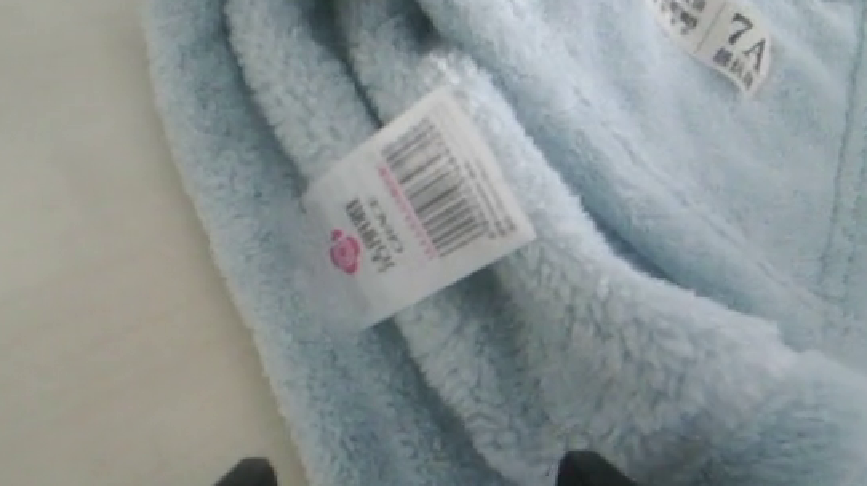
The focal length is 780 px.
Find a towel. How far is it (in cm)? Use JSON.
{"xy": [688, 326], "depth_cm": 12.7}
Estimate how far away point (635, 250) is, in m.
0.181
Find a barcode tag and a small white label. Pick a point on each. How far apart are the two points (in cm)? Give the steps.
Barcode tag: at (400, 223), depth ~ 14.8 cm
Small white label: at (725, 34), depth ~ 20.5 cm
Offset in the image plane ~ 10.0 cm
Depth offset = 20.5 - 14.8 = 5.7 cm
Total distance = sqrt(offset in the image plane**2 + depth offset**2) = sqrt(10.0**2 + 5.7**2) = 11.5 cm
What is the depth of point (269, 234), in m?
0.148
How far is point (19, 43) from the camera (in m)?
0.139
